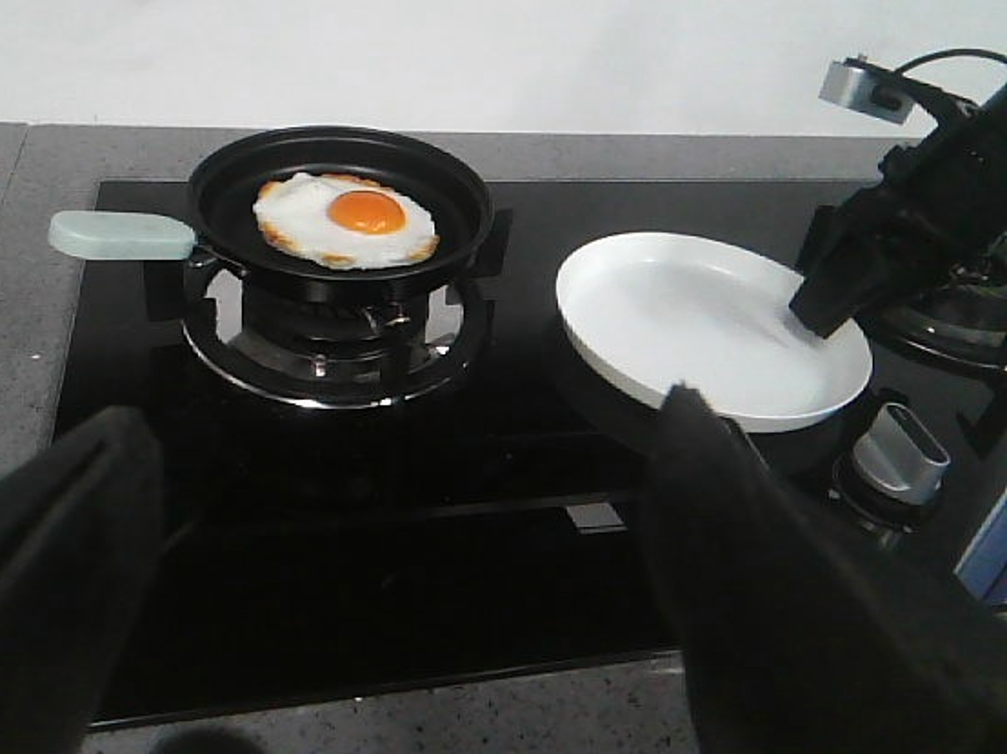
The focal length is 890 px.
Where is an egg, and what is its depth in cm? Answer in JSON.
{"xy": [335, 218], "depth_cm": 48.2}
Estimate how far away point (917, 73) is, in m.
0.84
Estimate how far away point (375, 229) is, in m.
0.48
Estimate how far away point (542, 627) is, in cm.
36.9
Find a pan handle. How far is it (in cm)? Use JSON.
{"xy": [80, 235], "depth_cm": 36.7}
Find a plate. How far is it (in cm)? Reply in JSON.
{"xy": [662, 309], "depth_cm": 56.9}
